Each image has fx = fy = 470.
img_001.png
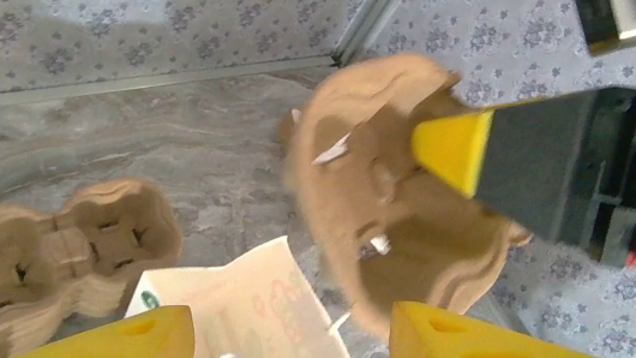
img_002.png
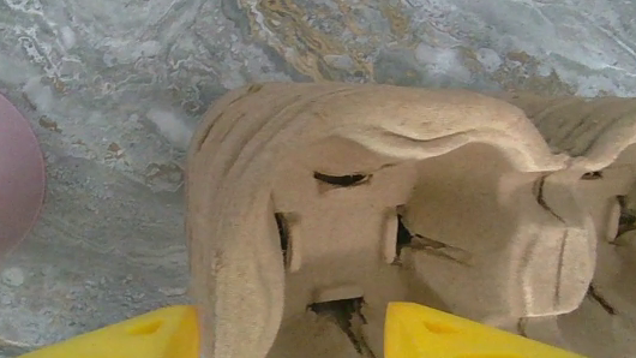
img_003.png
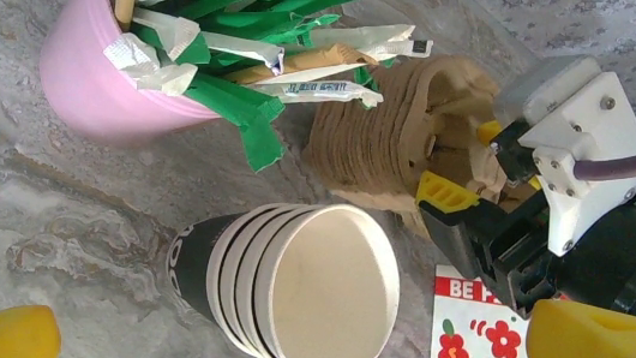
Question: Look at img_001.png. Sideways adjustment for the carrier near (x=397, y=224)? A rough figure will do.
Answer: Probably 5 cm right.

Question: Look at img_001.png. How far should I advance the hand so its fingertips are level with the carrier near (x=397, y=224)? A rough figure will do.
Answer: Something like 12 cm.

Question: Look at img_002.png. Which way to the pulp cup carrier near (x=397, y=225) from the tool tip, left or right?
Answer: My answer: right.

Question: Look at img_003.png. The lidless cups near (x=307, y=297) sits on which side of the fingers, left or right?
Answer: The answer is right.

